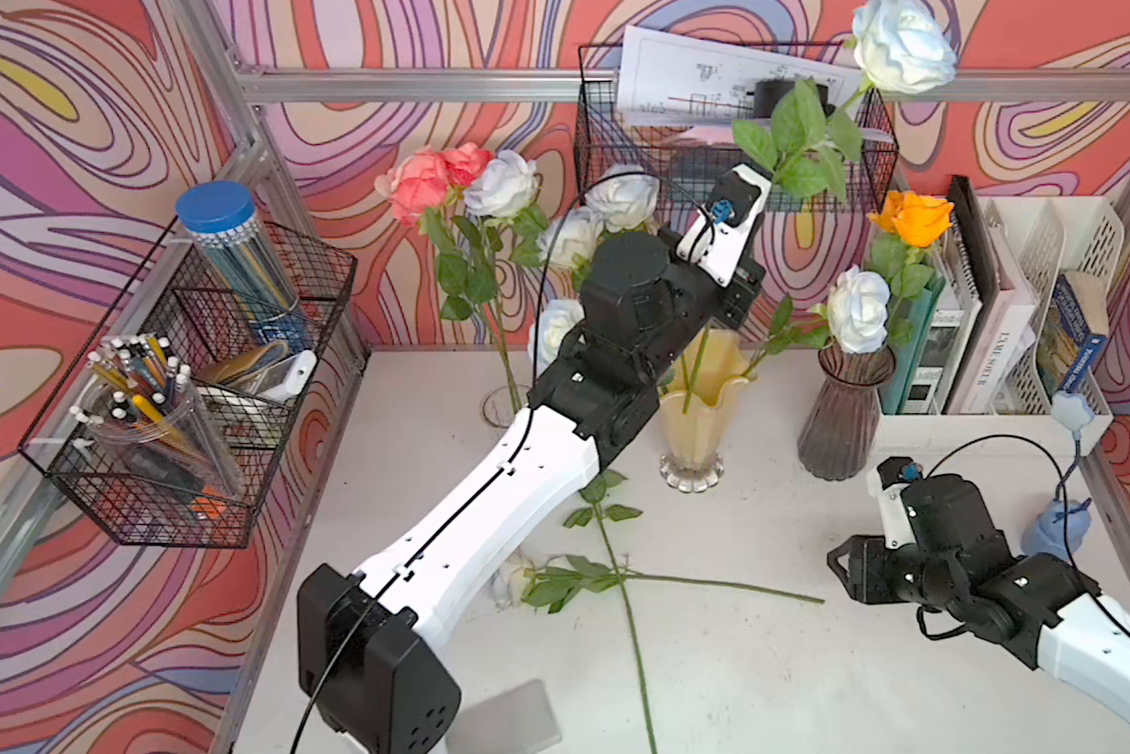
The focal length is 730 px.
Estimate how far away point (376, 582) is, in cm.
46.0
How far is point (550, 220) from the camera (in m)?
0.794
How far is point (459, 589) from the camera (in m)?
0.474
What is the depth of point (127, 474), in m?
0.655
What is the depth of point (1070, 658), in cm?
53.8
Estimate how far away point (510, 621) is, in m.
0.919
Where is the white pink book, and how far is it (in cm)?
(1014, 317), 92.4 cm
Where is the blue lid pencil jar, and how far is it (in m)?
(221, 220), 0.706 m
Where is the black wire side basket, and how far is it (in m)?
(171, 428), 0.627 m
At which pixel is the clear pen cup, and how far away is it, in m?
(143, 412), 0.588 m
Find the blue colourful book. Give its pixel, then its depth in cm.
(1072, 341), 101.7 cm
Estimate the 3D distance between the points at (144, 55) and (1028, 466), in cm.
99.6
